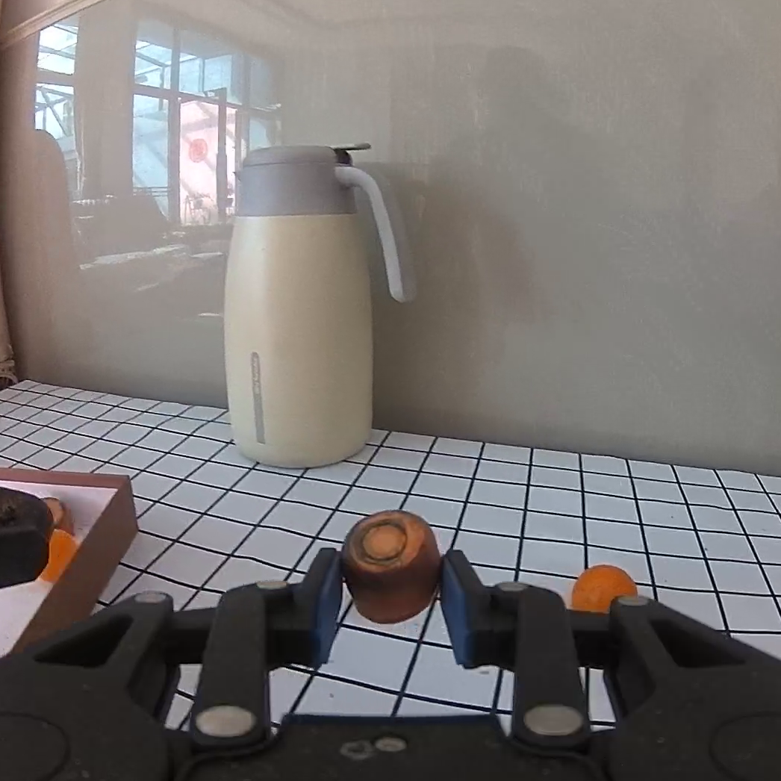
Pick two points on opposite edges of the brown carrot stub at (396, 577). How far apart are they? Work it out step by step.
Real size ≈ 2.9 cm
Opposite edges: (373, 514), (412, 618)
Size in pixels = √((412 - 373)² + (618 - 514)²) = 111 px
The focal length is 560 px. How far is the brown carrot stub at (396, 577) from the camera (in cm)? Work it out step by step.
Distance from the camera = focal length · real size / size in pixels = 560 · 2.9 / 111 = 14.6 cm
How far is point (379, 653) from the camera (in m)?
0.286
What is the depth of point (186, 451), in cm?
50.9
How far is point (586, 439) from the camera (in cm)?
53.6
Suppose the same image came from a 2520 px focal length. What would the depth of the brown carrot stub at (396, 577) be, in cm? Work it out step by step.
Distance from the camera = focal length · real size / size in pixels = 2520 · 2.9 / 111 = 65.8 cm
